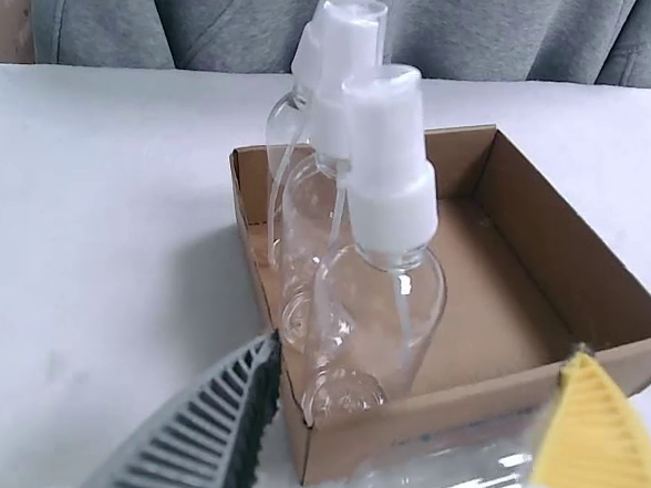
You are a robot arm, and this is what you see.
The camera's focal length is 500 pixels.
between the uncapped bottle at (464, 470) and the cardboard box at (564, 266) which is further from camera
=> the cardboard box
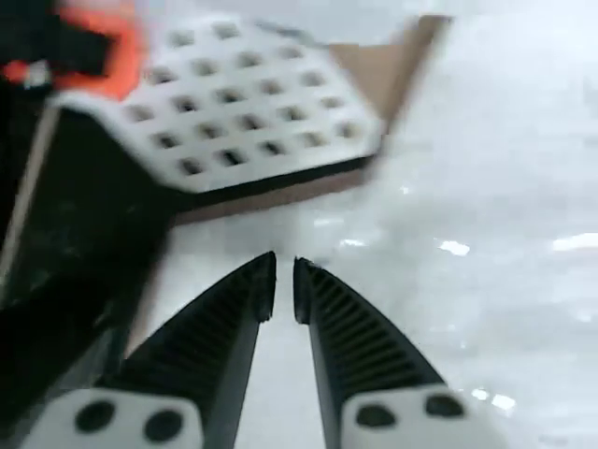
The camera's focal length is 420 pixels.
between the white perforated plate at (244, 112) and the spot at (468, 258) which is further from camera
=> the spot at (468, 258)
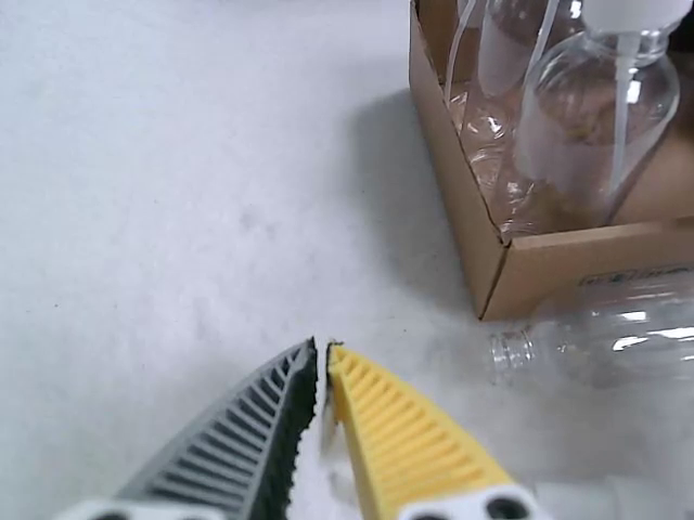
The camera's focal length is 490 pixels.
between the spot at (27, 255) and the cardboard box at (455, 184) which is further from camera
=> the spot at (27, 255)
